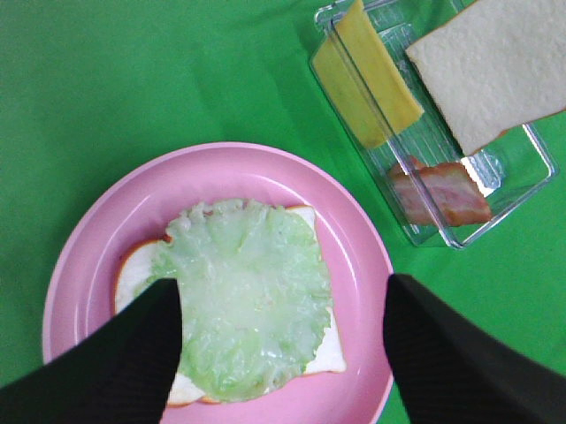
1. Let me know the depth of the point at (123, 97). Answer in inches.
Depth: 11.3 in.
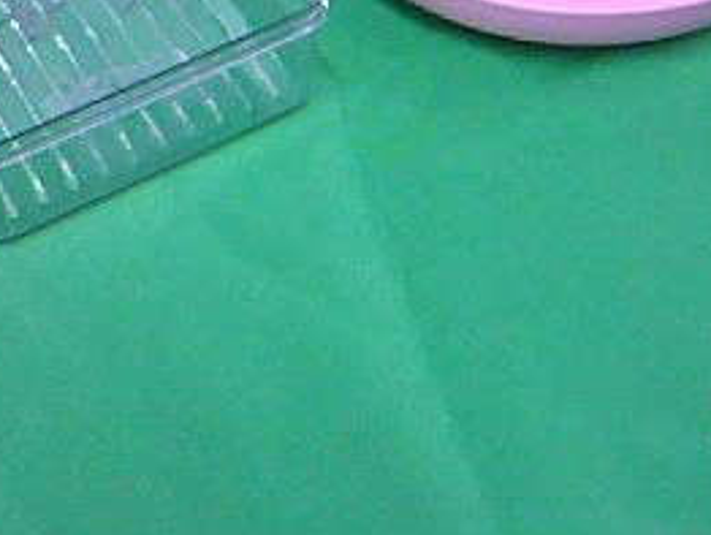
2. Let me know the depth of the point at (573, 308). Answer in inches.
Depth: 16.5 in.
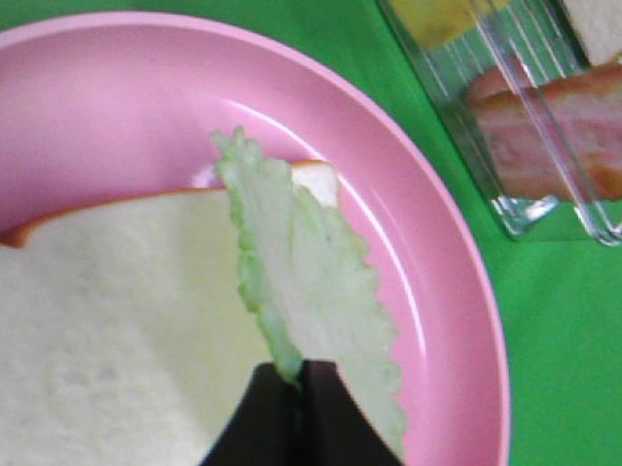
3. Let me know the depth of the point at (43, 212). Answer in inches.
Depth: 7.2 in.
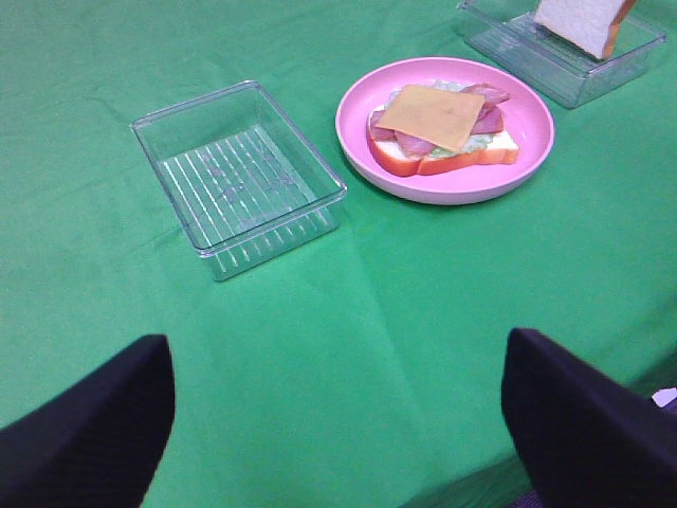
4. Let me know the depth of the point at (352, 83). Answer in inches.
Depth: 24.2 in.
